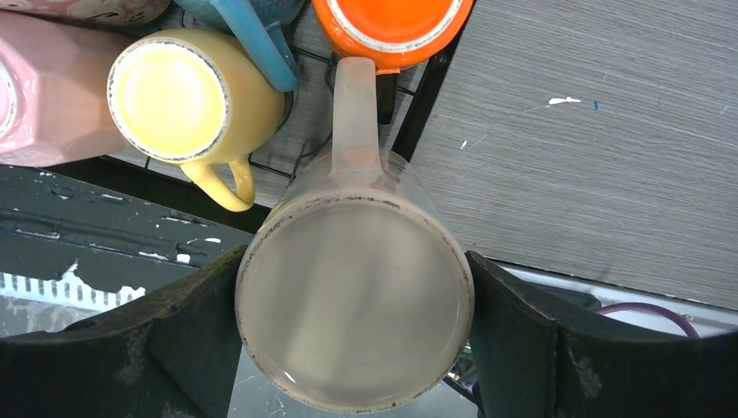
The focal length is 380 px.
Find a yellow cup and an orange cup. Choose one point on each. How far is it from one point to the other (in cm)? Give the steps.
Yellow cup: at (196, 104), depth ≈ 17.6 cm
Orange cup: at (391, 30), depth ≈ 18.6 cm
Difference across the image ≈ 10.0 cm
Depth difference = 18.6 - 17.6 = 1.0 cm
Total distance = √(difference across the image² + depth difference²) = √(10.0² + 1.0²) = 10.0 cm
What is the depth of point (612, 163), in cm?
33.2
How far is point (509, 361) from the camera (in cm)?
10.0
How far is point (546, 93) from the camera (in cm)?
30.9
